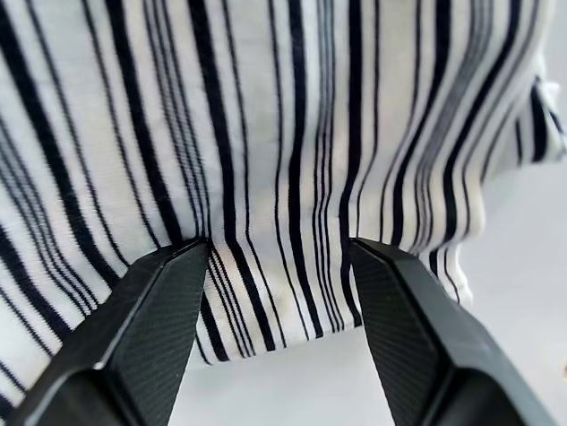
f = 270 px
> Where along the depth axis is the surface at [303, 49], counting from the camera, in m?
0.074 m
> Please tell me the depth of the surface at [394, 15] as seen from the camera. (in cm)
7.3 cm
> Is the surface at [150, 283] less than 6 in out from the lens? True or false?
True
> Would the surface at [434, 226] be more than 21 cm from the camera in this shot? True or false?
False
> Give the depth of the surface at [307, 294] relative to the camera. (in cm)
11.2 cm
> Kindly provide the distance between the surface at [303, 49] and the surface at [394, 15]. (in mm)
25 mm
